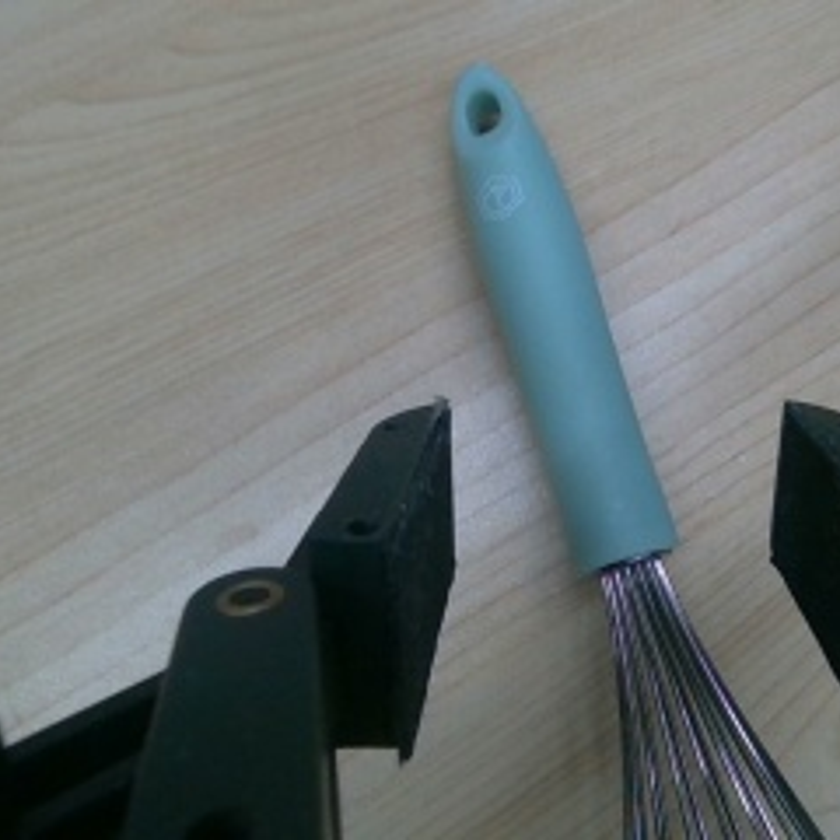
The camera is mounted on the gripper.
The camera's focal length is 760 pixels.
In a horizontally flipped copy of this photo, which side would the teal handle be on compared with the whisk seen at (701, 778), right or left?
right
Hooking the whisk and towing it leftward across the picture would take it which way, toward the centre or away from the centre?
toward the centre
